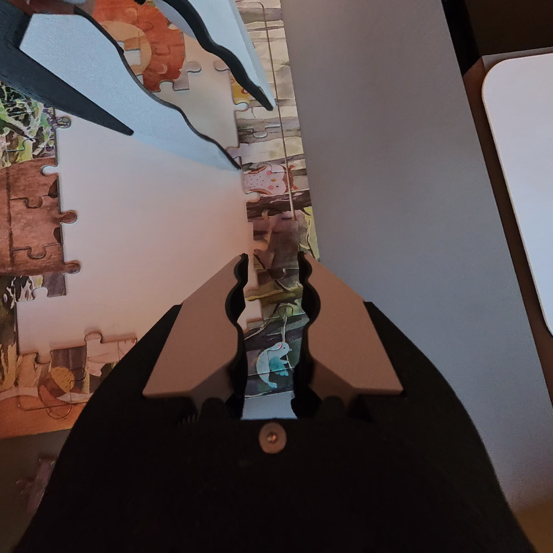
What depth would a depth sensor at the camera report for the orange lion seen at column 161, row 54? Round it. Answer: That's 0.17 m.
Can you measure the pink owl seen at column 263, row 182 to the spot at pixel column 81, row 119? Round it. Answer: roughly 0.13 m
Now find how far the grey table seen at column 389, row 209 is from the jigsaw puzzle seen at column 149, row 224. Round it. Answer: 0.17 m
